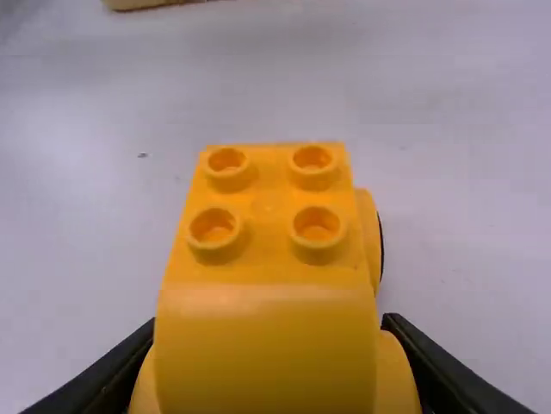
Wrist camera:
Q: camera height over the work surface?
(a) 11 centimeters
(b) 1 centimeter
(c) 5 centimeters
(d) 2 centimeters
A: a
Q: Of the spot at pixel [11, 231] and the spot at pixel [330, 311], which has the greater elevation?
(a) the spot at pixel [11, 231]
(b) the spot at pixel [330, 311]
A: b
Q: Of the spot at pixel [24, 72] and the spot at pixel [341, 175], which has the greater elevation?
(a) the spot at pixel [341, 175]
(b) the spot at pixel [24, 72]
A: a
